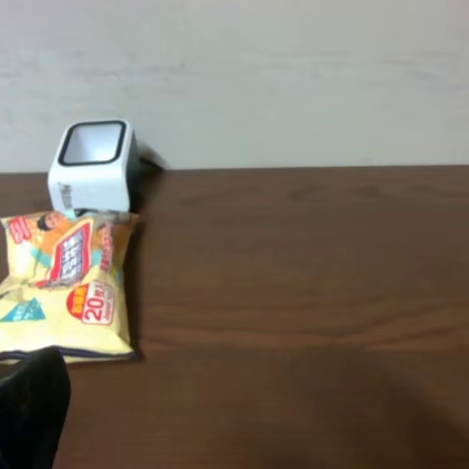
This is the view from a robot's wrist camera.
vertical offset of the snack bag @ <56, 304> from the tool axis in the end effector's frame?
down 10.0cm
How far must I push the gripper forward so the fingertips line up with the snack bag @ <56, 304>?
17.9cm
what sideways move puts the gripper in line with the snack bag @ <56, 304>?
left 15.9cm
